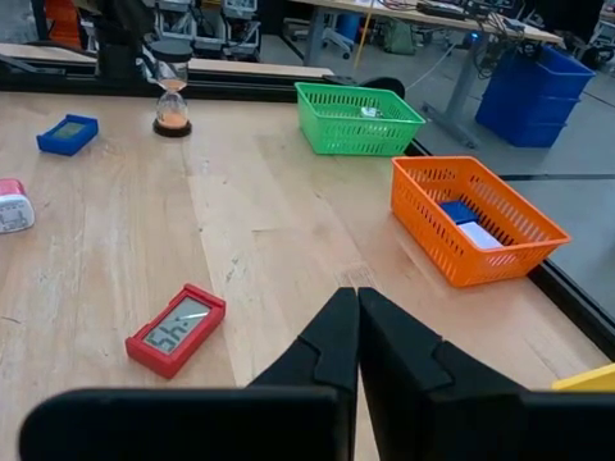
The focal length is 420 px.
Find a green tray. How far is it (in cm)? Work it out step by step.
Position in the image: (342, 133)
Endpoints: (300, 118), (425, 121)
Apparent span = sqrt((425 - 300)**2 + (121 - 118)**2) = 125 px
Physical span ~ 15.8 cm
Distance = focal length * physical span / apparent span = 420 * 15.8 / 125 = 53.1 cm
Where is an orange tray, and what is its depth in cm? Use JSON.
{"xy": [436, 179], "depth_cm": 46.5}
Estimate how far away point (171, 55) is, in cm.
45.3
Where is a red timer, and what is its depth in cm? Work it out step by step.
Position in the image: (172, 337)
Endpoints: (144, 364), (206, 292)
Apparent span = sqrt((206 - 144)**2 + (364 - 292)**2) = 95 px
Physical span ~ 6.2 cm
Distance = focal length * physical span / apparent span = 420 * 6.2 / 95 = 27.4 cm
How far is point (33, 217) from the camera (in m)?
0.339
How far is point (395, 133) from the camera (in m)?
0.536
